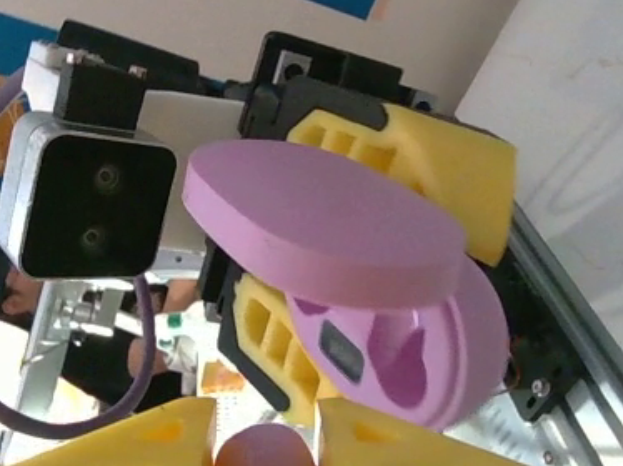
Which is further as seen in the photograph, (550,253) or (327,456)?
(550,253)

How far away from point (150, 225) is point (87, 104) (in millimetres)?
38

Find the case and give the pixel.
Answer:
(405, 351)

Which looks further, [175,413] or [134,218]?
[134,218]

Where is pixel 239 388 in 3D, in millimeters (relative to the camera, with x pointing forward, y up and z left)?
(983, -231, 109)

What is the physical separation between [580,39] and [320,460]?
0.59 meters

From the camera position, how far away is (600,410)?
1.574 feet

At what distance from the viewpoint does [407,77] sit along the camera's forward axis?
31.02 inches

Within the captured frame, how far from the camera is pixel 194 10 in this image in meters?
0.70

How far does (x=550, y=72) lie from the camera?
2.022 feet

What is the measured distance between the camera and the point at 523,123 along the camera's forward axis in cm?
63.6

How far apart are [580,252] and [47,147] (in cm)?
46.5

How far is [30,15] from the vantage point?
678 millimetres

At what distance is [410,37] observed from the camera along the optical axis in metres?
0.76

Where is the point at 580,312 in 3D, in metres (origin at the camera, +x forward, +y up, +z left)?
(0.517, -0.059, -0.203)

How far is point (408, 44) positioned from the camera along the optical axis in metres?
0.76

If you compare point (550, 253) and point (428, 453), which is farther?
point (550, 253)

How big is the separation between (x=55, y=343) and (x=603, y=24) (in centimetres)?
85.3
